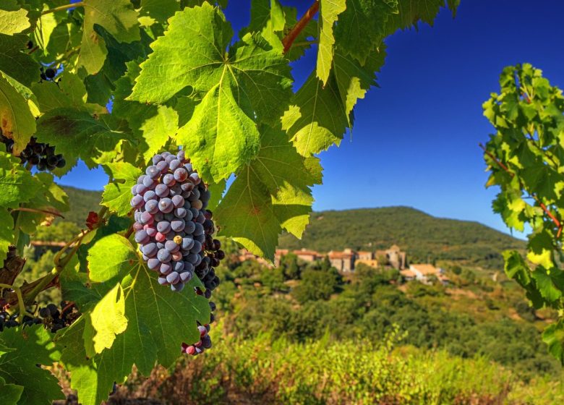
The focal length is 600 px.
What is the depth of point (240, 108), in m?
0.70
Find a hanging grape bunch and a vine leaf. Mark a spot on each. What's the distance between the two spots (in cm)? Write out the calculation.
Hanging grape bunch: pixel (176, 223), depth ≈ 69.8 cm
Vine leaf: pixel (220, 87), depth ≈ 69.8 cm
Offset across the image ≈ 16.5 cm
Depth offset = 69.8 - 69.8 = 0.0 cm
Distance = √(offset across the image² + depth offset²) = √(16.5² + 0.0²) = 16.5 cm
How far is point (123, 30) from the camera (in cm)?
72.0
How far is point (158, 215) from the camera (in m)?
0.70
